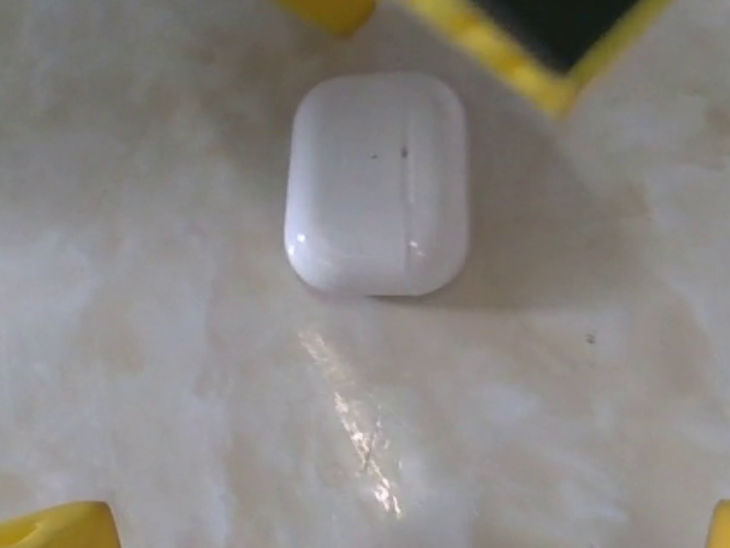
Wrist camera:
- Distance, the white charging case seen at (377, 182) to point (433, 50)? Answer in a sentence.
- The direct distance between the white charging case seen at (377, 182) and point (433, 50) works out to 0.061 metres.
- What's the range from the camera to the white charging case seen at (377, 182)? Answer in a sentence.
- The image puts the white charging case seen at (377, 182) at a depth of 0.161 metres.
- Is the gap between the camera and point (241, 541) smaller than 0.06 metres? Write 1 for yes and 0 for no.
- 0
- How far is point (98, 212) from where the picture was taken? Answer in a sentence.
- In camera coordinates, point (98, 212) has a depth of 0.186 metres.
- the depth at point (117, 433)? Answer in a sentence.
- The camera is separated from point (117, 433) by 0.161 metres.
